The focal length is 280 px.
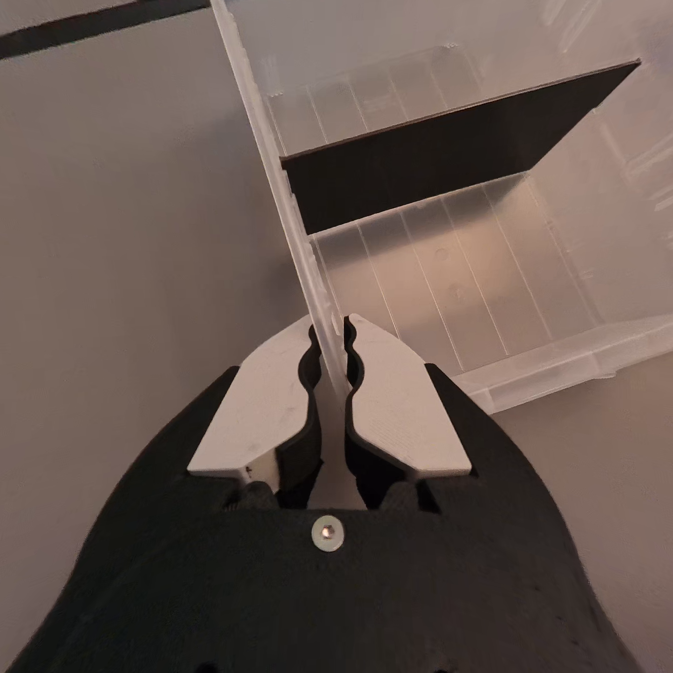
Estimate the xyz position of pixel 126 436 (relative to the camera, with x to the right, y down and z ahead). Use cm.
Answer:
(-14.2, 6.8, 19.1)

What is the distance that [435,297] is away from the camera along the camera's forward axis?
0.208 m

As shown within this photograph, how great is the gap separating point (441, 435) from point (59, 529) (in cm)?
25.3

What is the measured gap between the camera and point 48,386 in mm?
196

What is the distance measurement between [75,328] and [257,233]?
0.147 m

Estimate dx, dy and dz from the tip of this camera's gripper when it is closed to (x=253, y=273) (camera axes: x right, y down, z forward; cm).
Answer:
(-6.1, -3.7, 6.6)

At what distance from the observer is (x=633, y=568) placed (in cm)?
18.0

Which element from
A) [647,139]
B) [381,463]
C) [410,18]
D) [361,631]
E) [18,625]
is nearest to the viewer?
[361,631]

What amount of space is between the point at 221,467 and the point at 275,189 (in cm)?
11.2

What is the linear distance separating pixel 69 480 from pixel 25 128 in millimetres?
275

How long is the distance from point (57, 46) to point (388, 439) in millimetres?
405

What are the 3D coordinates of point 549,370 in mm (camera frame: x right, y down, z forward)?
(114, 18, 152)

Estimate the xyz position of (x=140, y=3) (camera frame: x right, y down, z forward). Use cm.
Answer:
(-17.1, -29.0, 24.6)

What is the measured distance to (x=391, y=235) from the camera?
214mm

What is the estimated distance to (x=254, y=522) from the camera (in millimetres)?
51

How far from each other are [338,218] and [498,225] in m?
0.124

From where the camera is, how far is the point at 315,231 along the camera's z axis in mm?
206

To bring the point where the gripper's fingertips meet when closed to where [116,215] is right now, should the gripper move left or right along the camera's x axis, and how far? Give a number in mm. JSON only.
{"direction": "left", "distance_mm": 168}

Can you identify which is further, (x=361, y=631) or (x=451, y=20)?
(x=451, y=20)

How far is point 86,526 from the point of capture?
183 millimetres

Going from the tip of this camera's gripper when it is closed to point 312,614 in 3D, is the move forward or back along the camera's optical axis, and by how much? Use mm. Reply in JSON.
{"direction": "back", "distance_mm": 103}

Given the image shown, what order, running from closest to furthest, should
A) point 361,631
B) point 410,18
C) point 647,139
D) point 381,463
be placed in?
point 361,631, point 381,463, point 647,139, point 410,18

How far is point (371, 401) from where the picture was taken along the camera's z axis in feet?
0.266

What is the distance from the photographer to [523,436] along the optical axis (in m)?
0.193

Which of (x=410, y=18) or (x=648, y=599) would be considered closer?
(x=648, y=599)

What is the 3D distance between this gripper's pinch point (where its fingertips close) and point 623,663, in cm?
12.5

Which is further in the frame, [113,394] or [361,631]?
[113,394]
